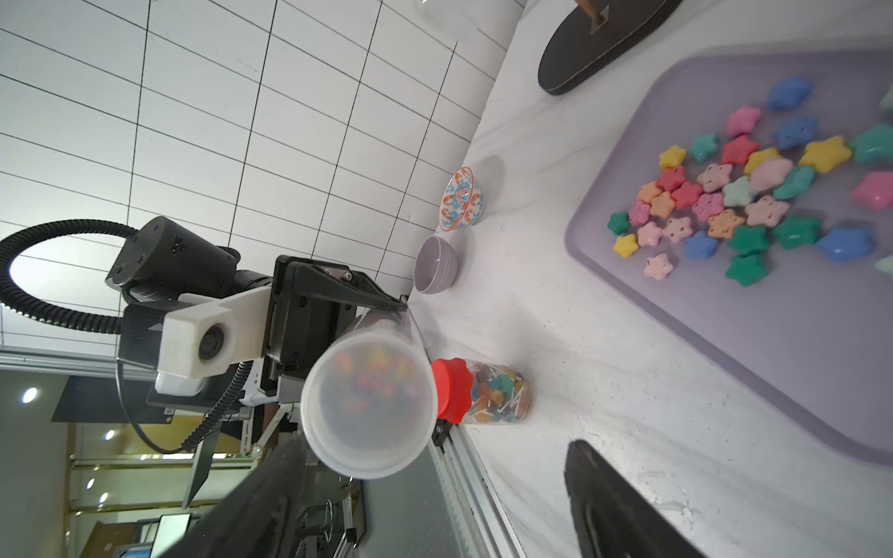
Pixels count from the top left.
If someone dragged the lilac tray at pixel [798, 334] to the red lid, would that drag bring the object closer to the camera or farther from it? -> farther
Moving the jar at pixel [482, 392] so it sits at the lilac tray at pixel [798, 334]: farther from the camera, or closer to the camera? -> closer
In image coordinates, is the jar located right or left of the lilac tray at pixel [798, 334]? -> left
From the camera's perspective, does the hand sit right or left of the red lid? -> left
